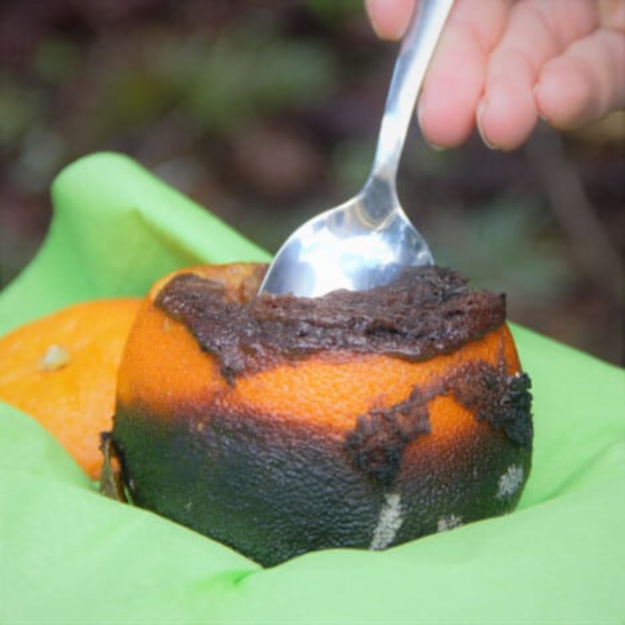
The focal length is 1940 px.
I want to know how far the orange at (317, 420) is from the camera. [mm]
Approximately 368 mm.

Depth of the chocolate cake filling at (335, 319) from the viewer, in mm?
Approximately 374 mm.

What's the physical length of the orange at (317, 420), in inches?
Approximately 3.1 in.

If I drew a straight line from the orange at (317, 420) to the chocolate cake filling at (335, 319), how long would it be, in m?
Approximately 0.020 m.

